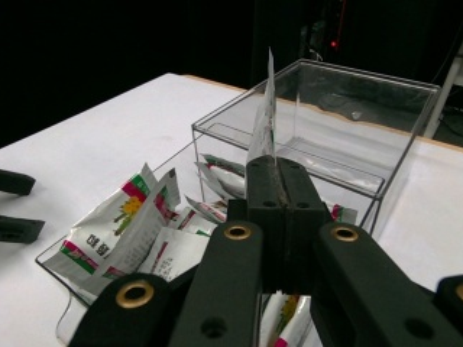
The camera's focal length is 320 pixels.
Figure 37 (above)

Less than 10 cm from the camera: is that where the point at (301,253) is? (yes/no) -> yes
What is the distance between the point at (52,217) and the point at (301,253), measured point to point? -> 33.7 cm
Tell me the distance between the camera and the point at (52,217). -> 34.4 cm
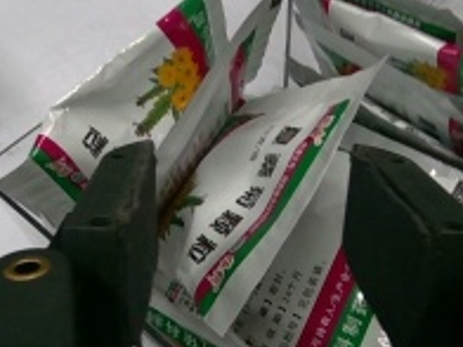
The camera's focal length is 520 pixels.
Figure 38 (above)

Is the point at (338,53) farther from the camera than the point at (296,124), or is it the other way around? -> the point at (338,53)
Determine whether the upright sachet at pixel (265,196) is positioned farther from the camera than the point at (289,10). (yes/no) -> no
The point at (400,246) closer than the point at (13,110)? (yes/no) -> yes
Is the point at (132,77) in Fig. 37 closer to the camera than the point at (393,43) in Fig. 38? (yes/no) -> no
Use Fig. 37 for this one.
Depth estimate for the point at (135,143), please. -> 44.9 cm
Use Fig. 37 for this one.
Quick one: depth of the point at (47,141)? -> 46.7 cm
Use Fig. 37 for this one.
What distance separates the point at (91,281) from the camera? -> 17.2 cm
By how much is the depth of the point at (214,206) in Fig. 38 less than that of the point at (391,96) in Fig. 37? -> 19.0 cm
